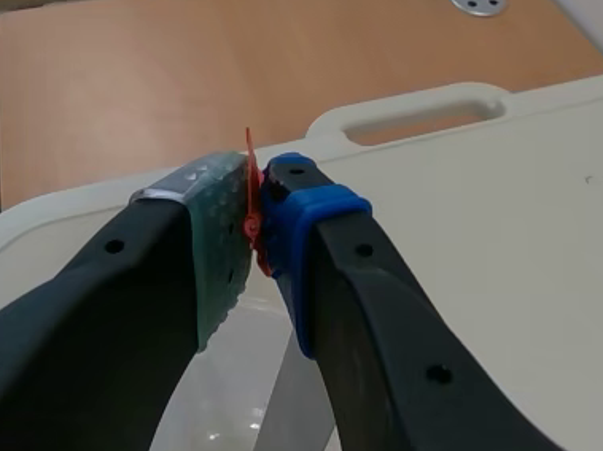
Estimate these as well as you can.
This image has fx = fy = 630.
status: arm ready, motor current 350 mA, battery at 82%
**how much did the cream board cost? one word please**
unknown

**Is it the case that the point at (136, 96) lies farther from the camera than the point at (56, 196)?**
Yes

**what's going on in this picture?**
a dark two-fingered gripper with teal and blue wrappings on its tips is pinching a small thin red item above a cream board on a wooden surface.

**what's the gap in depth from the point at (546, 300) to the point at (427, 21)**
Approximately 44.7cm

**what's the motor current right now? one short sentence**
the motor current is 350 mA.

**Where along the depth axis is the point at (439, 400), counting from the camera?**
Approximately 6.4cm

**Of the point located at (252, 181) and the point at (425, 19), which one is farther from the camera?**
The point at (425, 19)

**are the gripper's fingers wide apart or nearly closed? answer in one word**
closed

